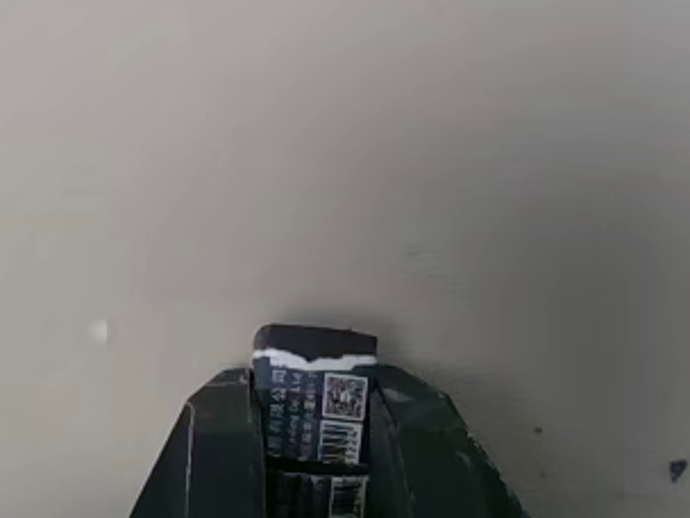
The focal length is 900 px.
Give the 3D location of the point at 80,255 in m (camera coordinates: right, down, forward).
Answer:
(-0.036, -0.001, 0.119)

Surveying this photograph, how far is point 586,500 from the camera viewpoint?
0.12 meters

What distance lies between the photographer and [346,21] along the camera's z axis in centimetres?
12.8

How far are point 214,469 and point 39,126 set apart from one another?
5.8 cm

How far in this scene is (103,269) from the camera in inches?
4.68

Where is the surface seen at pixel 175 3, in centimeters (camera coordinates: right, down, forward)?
(-2.4, -3.5, 12.6)

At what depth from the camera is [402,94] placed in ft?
0.42

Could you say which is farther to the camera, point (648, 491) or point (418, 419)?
point (648, 491)

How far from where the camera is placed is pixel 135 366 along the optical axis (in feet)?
0.39

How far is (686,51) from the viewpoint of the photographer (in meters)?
0.13

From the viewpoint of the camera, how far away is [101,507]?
0.372 ft

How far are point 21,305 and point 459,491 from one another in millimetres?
64

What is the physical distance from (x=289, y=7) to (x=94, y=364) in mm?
56

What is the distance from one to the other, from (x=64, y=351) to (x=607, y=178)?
78 millimetres

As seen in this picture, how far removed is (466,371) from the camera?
123mm

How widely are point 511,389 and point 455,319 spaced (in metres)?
0.01

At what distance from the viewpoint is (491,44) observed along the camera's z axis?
13.0 centimetres

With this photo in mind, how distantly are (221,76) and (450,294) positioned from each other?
0.04 metres

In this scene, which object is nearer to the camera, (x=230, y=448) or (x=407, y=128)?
(x=230, y=448)

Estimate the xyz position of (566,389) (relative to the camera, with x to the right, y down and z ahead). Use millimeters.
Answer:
(30, 18, 124)

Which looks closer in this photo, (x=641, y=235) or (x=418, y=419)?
(x=418, y=419)
